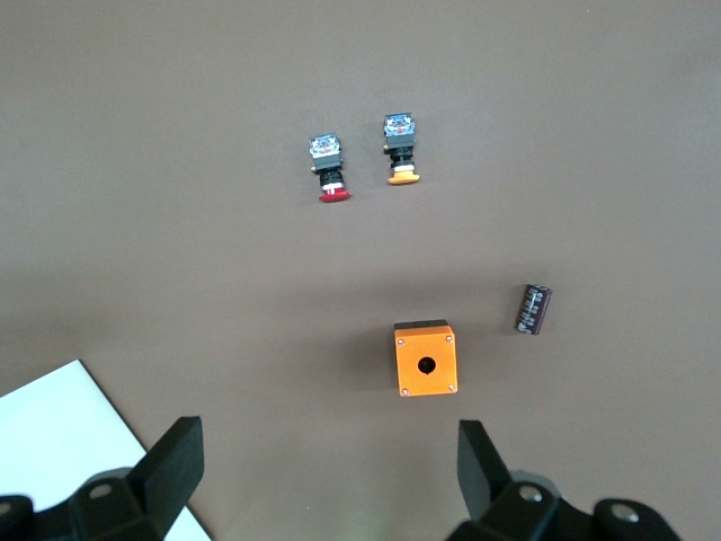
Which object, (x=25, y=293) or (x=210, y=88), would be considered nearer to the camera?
(x=210, y=88)

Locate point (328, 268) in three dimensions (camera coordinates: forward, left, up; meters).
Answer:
(0.585, 0.047, 0.005)

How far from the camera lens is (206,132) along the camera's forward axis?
0.560 m

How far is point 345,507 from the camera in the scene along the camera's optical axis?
25.49 inches

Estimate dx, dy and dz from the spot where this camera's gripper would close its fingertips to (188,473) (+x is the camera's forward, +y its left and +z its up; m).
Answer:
(-0.025, 0.045, -0.005)

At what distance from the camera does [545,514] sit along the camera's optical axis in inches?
3.84

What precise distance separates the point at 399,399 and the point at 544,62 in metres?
0.475

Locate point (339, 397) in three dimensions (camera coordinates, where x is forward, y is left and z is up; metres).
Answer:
(0.617, 0.034, -0.177)

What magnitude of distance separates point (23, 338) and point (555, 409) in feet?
2.511

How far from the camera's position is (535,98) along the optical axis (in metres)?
0.536

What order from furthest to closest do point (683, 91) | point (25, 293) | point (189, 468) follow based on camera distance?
1. point (25, 293)
2. point (683, 91)
3. point (189, 468)

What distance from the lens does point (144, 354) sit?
618 millimetres

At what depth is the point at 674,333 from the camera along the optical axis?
0.579 meters

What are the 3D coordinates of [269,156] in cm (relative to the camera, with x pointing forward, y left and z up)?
(56.2, 12.1, 15.0)

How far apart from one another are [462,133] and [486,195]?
0.084 m

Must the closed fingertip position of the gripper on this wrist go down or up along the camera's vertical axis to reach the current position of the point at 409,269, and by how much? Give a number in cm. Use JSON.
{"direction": "up", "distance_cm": 6.3}

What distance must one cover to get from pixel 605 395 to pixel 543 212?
0.888 ft

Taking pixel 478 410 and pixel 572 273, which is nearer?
pixel 572 273

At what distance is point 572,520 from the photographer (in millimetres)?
102

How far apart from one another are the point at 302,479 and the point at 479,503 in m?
0.585

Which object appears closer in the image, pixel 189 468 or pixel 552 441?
pixel 189 468

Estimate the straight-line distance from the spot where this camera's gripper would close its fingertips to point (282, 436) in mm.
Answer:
512

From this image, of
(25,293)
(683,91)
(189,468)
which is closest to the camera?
(189,468)

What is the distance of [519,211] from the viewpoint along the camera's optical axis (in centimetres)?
56.1

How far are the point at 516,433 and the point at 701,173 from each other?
0.416 meters

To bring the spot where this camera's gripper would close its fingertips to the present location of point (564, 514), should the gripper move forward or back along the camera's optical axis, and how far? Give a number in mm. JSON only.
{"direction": "back", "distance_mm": 61}

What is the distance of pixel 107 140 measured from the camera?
56.7cm
